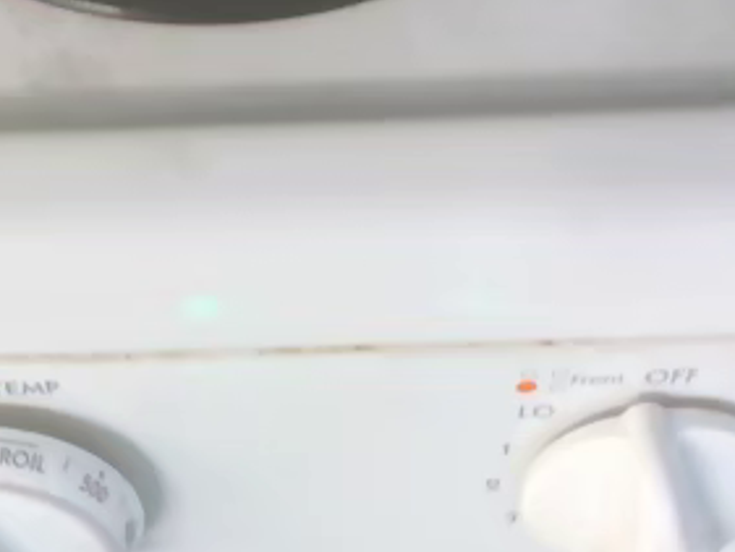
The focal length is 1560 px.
The distance from the camera to the point at [304, 548] minus the distance to the point at [574, 257] comes out to 0.070 meters.
The distance from the camera to the point at [383, 477] minus the distance to the point at [579, 184] comes out to 0.051 meters.
The depth of the point at [534, 14] is 0.282 meters.
The distance of the point at [574, 257] from the point at [579, 184] is about 0.012 meters.
